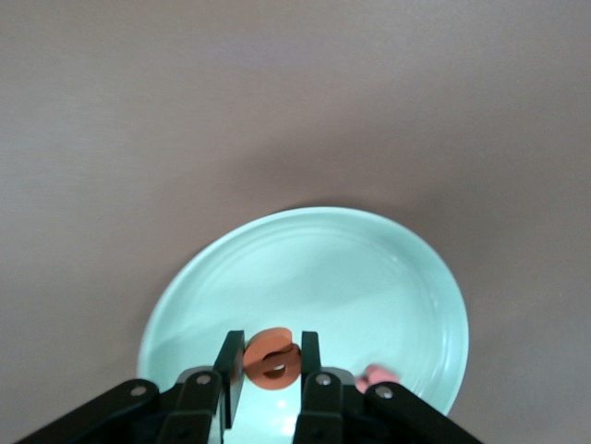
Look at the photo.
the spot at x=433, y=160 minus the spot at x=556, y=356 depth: -4.6 centimetres
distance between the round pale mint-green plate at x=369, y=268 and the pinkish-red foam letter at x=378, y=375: 7.6 centimetres
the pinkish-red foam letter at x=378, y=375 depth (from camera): 23.9 centimetres
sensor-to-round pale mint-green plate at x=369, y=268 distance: 22.2 centimetres
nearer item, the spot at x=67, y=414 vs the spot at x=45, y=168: the spot at x=67, y=414
